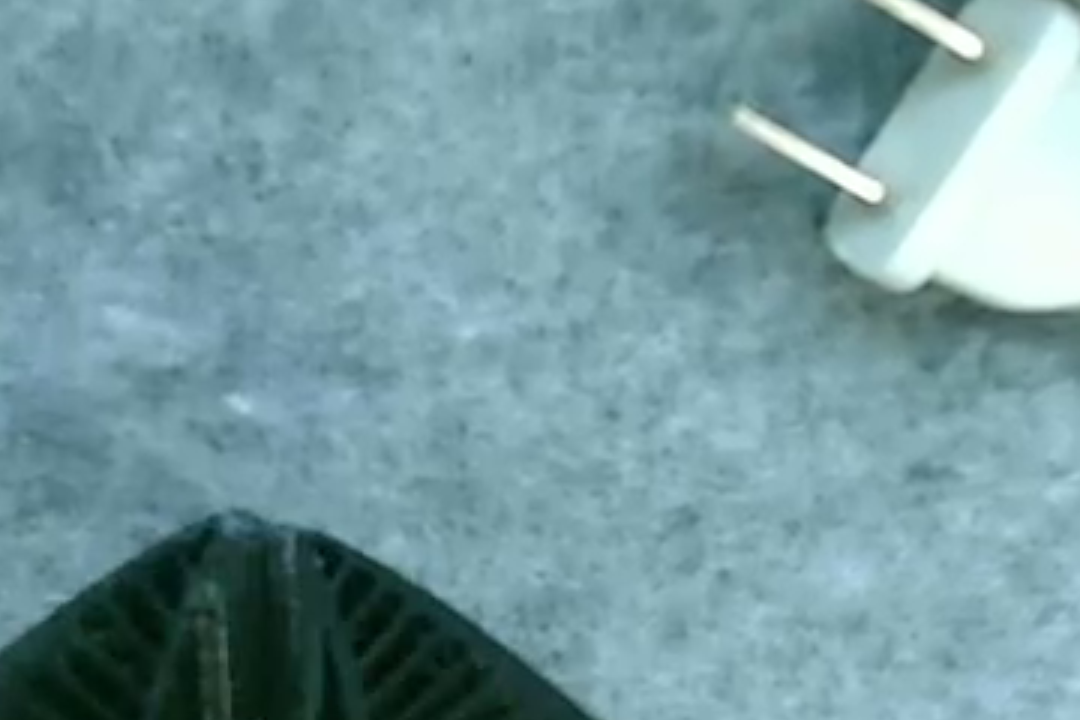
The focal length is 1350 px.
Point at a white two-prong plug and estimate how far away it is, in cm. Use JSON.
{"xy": [1021, 187], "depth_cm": 10.2}
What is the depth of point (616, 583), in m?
0.122
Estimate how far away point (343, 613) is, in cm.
11.0
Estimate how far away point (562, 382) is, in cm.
11.7
